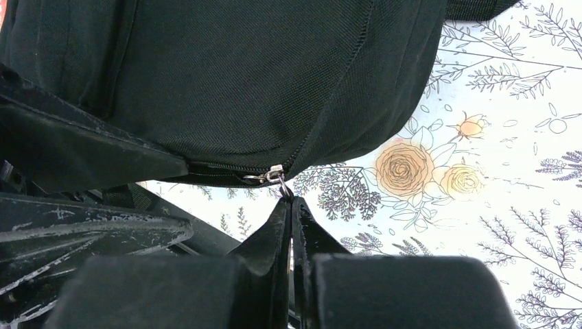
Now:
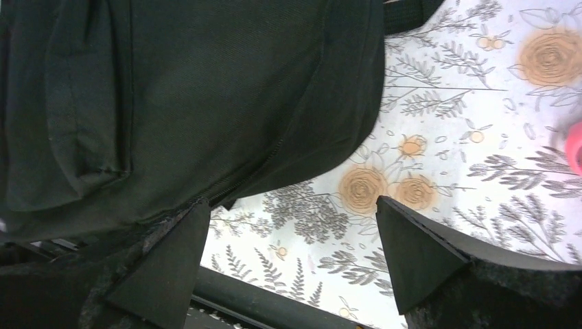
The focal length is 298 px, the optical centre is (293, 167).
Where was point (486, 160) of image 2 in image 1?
[564, 155]
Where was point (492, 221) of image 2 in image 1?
[556, 228]
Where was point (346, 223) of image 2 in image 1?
[378, 204]
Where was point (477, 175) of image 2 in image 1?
[548, 172]
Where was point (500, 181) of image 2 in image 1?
[577, 183]
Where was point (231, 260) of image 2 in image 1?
[242, 224]
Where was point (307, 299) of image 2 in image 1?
hidden
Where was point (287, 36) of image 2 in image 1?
out of view
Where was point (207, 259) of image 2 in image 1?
[216, 218]
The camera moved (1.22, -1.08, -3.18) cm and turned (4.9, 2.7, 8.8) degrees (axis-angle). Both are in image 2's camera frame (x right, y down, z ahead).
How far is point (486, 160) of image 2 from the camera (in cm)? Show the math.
Same point in image 1: (564, 155)
Lens distortion: small
With the camera's turn undone = (564, 155) rotated by (-4.9, -2.7, -8.8) degrees = (535, 142)
Parallax in x = 535 − 486 = 49 px
Pixels from centre = 535 − 293 = 242 px
Depth = (focal length × move right − pixels from centre × move ahead) / parallax = (298 × 1.22 − 242 × (-3.18)) / 49 = (363.56 − (-769.56)) / 49 = 1133.12 / 49 = 23.1 cm
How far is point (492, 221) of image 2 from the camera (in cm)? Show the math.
Same point in image 1: (556, 228)
Lens distortion: small
With the camera's turn undone = (556, 228) rotated by (-4.9, -2.7, -8.8) degrees = (544, 213)
Parallax in x = 544 − 492 = 52 px
Pixels from centre = 544 − 293 = 251 px
Depth = (focal length × move right − pixels from centre × move ahead) / parallax = (298 × 1.22 − 251 × (-3.18)) / 52 = (363.56 − (-798.18)) / 52 = 1161.74 / 52 = 22.3 cm
